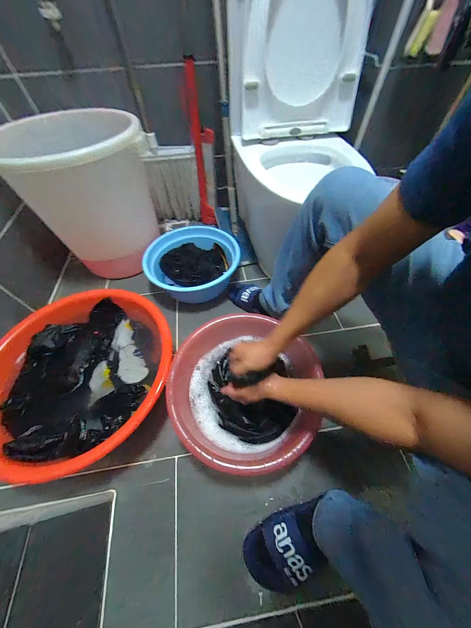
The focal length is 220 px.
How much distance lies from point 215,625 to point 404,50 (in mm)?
1582

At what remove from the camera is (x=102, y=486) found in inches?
22.24

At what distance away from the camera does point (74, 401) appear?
1.933 ft

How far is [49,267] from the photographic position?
944 mm

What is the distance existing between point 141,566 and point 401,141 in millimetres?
1580

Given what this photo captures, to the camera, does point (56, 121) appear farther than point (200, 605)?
Yes

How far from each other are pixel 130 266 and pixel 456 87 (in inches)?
55.67

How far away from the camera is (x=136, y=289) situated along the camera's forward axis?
1072 millimetres

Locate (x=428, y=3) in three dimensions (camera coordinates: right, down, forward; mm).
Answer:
(543, -875, 618)

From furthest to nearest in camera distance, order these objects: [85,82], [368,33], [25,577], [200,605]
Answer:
[85,82] → [368,33] → [200,605] → [25,577]

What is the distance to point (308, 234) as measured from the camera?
490 millimetres

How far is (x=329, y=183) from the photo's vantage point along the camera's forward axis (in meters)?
0.426

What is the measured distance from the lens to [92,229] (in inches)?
38.03

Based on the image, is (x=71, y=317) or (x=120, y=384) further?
(x=71, y=317)

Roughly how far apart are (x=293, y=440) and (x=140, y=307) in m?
0.598

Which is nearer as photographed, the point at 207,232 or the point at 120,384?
the point at 120,384

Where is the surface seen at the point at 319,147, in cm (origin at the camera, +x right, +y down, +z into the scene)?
(32.5, -64.2, 84.4)

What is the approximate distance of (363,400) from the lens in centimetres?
35.8

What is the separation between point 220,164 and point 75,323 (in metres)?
0.974

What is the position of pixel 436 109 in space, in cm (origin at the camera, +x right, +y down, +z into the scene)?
(73.9, -75.3, 80.6)

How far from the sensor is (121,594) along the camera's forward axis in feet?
1.532

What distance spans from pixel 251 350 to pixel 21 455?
0.548 m

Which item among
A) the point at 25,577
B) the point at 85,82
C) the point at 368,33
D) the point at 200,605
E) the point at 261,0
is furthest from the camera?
the point at 85,82
